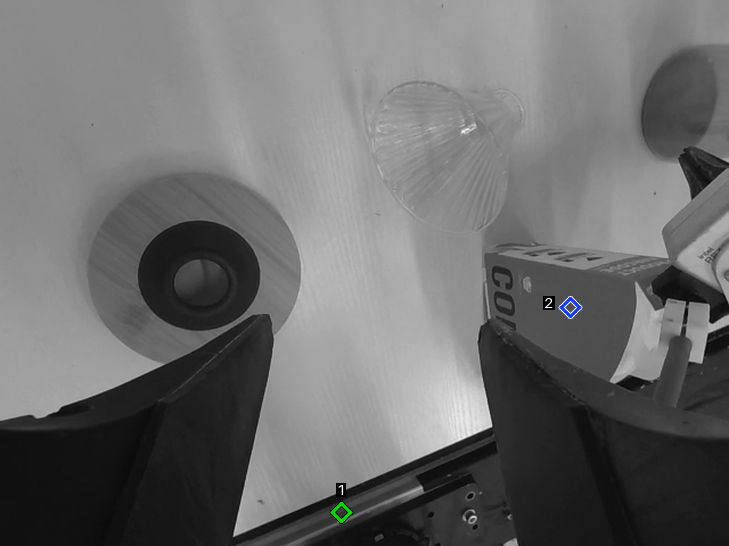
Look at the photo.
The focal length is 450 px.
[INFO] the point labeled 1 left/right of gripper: Left.
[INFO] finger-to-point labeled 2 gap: 162 millimeters.
